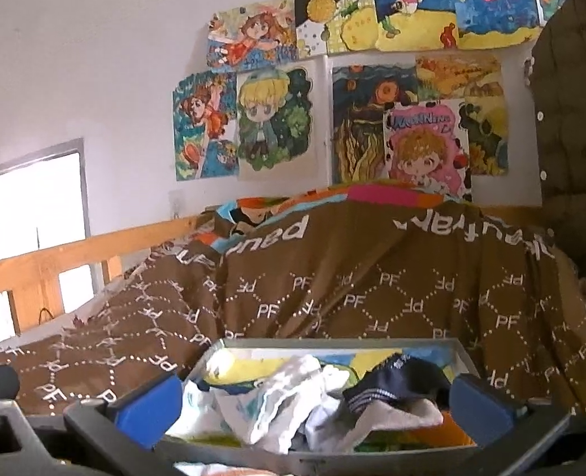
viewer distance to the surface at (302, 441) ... 373 mm
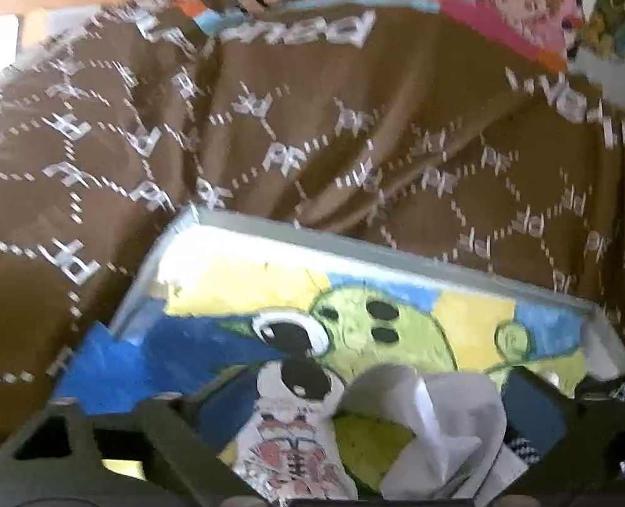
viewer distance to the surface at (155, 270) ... 277 mm
